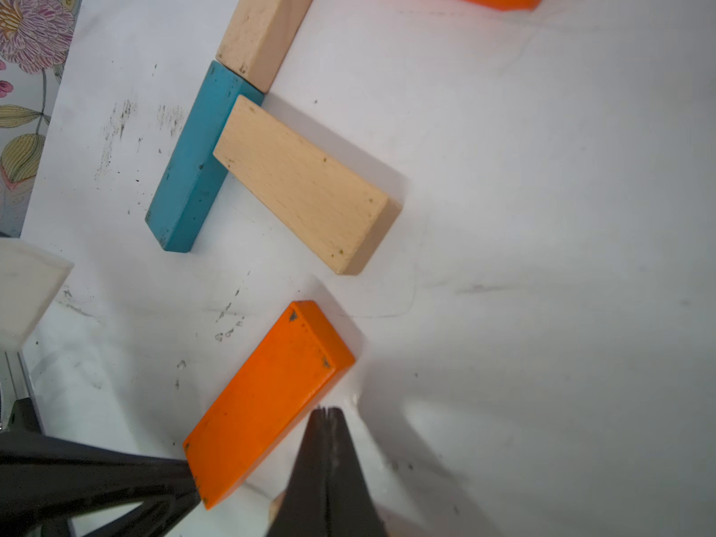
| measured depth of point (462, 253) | 4 in |
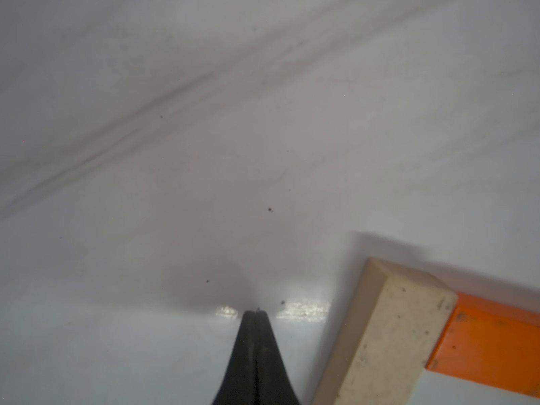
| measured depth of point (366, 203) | 4 in |
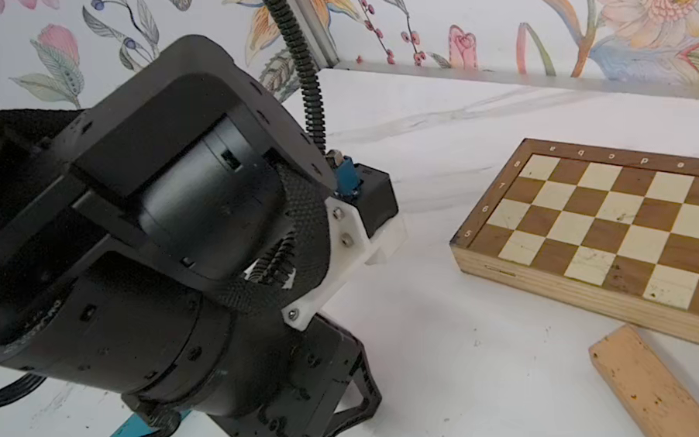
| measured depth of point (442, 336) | 14 in |
